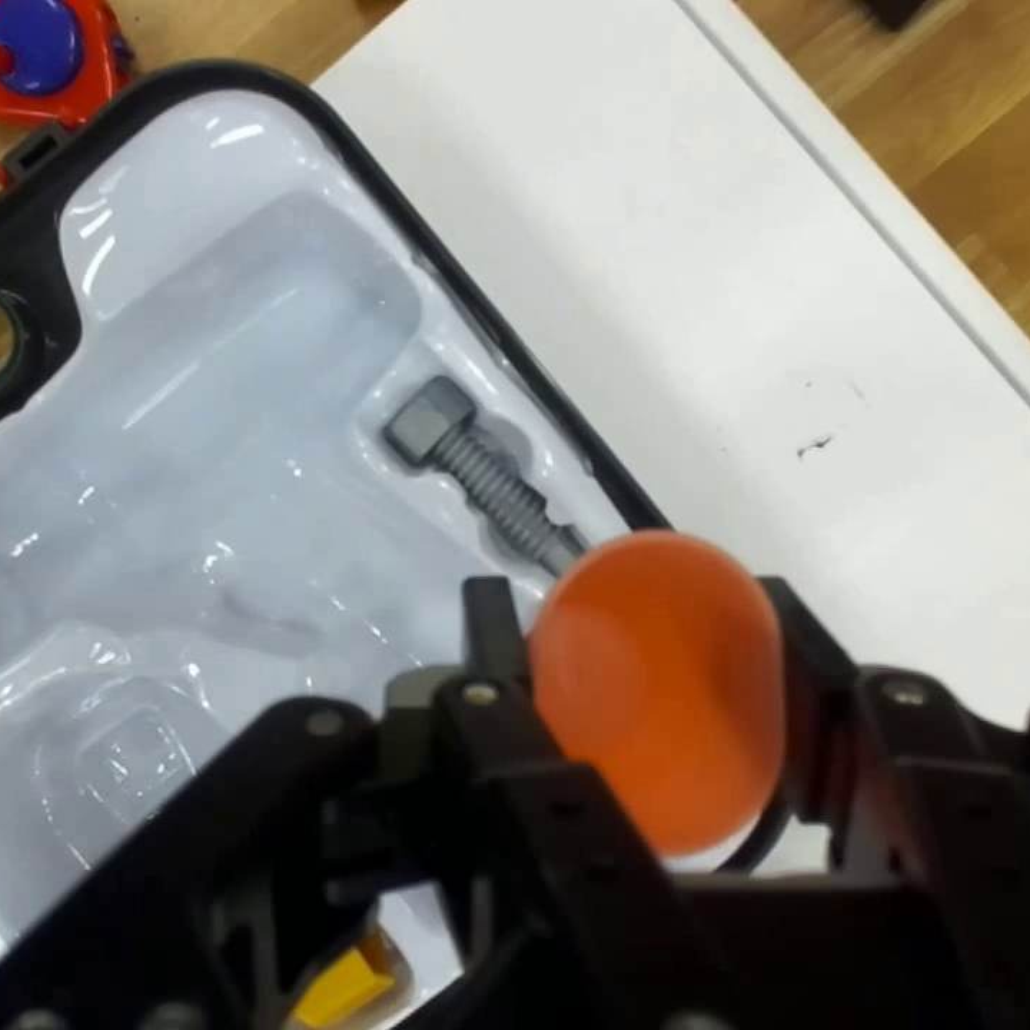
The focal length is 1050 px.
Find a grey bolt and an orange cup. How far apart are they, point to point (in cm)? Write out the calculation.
Grey bolt: at (432, 438), depth ≈ 23.3 cm
Orange cup: at (654, 634), depth ≈ 15.6 cm
Gap across the image ≈ 4.9 cm
Depth gap = 23.3 - 15.6 = 7.7 cm
Distance = √(gap across the image² + depth gap²) = √(4.9² + 7.7²) = 9.1 cm
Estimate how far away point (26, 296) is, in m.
0.246
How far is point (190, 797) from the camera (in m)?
0.106
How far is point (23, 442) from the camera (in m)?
0.248
